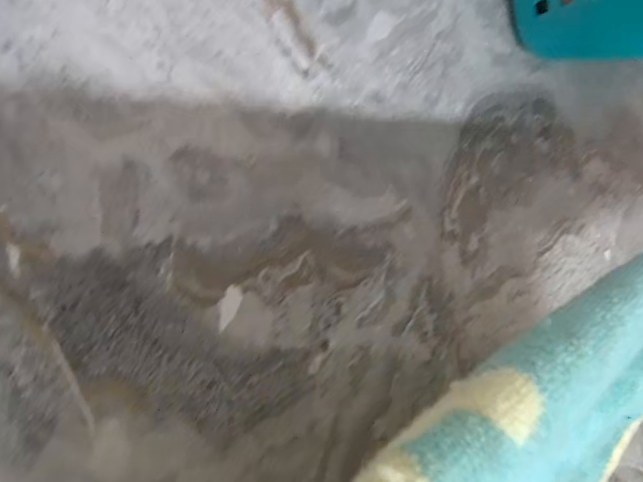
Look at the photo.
Which sits further from the lens, the point at (566, 285) or the point at (355, 286)?
a: the point at (566, 285)
b: the point at (355, 286)
a
The point at (502, 111): more than 60 centimeters from the lens or not?
a: No
b: Yes
a
Guess how far the point at (331, 65) is from the lens.
a: 16 centimeters
b: 11 centimeters
c: 23 centimeters
d: 34 centimeters
c
Estimate the real-world distance between the point at (502, 111) and the point at (221, 122).
a: 23 centimeters
b: 15 centimeters
b
